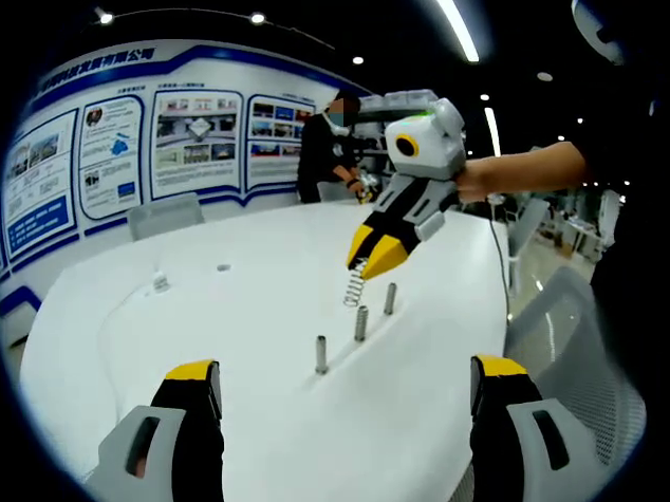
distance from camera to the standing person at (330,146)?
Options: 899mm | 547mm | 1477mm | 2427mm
1477mm
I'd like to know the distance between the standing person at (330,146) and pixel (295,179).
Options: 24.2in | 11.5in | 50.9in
50.9in
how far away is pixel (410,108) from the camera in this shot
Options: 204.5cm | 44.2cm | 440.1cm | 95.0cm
204.5cm
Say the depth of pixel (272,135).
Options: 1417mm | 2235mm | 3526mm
2235mm
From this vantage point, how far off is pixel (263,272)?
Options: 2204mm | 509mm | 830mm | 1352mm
509mm
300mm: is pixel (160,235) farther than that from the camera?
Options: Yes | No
Yes
